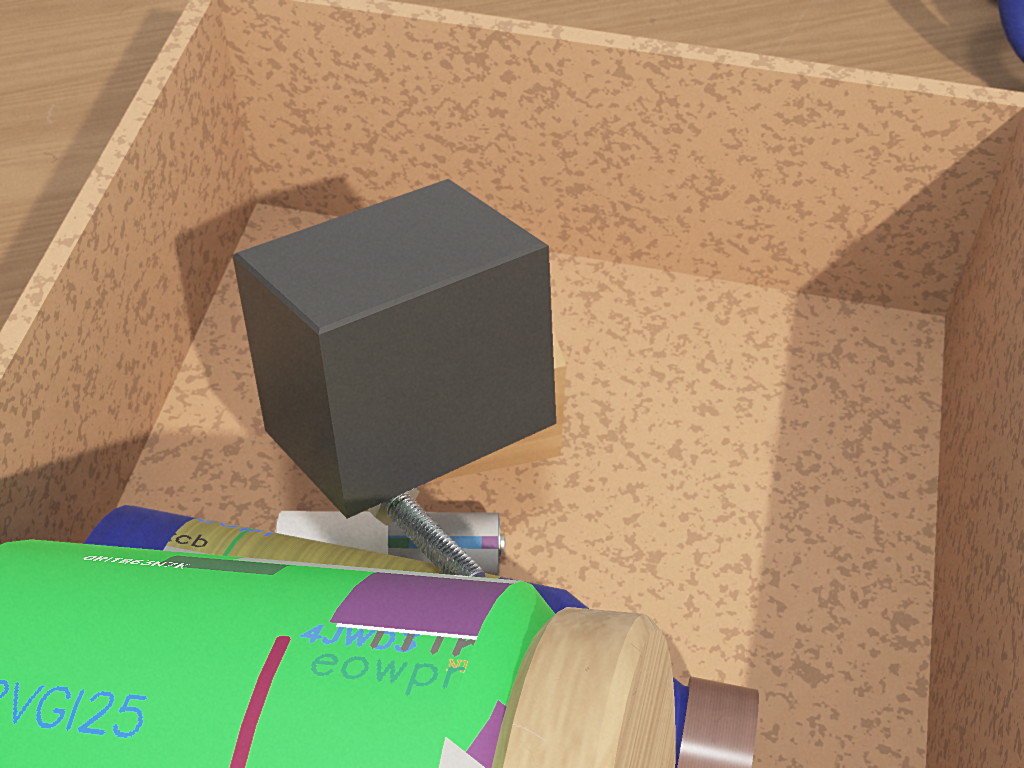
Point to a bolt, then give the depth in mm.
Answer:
[426, 534], 274 mm

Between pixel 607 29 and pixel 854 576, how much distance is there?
8.22 inches

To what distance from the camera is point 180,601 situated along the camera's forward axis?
0.199 metres

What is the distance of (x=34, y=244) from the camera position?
1.314 ft

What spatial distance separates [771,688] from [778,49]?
22.4 centimetres

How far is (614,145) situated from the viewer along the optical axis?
0.359m

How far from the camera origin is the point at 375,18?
13.54 inches

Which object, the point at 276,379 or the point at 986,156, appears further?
the point at 986,156

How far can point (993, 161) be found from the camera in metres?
0.337

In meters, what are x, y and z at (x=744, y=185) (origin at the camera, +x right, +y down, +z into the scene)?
(0.058, -0.049, 0.360)

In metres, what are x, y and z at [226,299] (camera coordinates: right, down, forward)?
(-0.076, -0.022, 0.382)

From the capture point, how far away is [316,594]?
0.199 meters

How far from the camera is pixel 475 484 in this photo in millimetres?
346

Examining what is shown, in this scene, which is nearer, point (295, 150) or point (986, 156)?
point (986, 156)

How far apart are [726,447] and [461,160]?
0.330 feet

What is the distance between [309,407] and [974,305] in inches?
6.59

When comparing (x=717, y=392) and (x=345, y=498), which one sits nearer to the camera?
(x=345, y=498)

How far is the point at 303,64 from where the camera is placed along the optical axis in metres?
0.360
